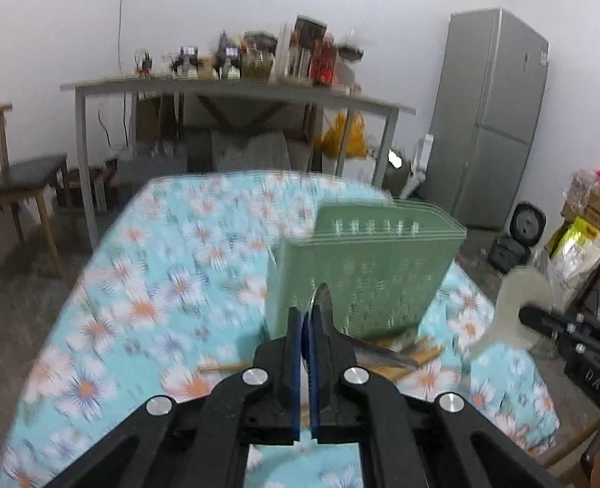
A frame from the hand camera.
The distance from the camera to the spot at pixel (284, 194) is 24.6 in.
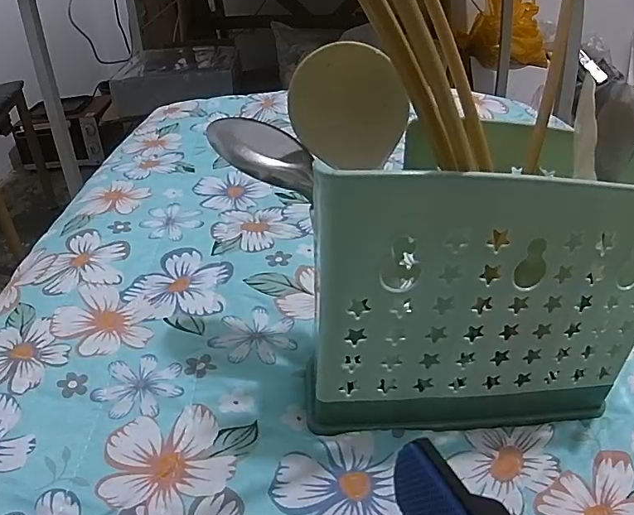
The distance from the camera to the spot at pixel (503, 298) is 8.5 in.
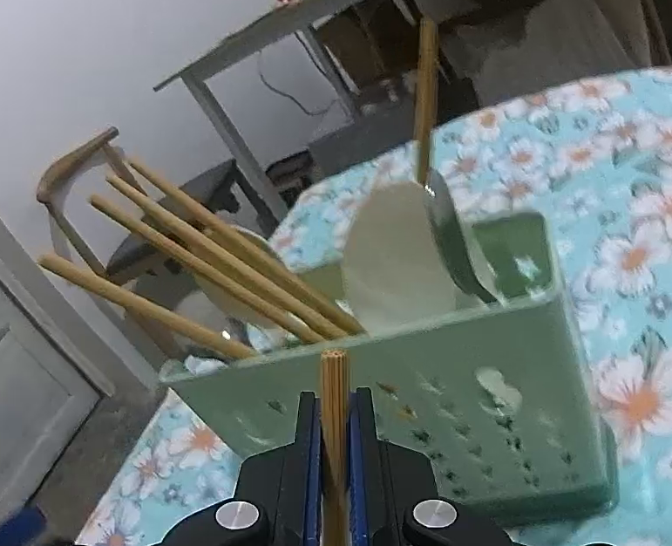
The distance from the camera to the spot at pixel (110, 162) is 61.3 in.
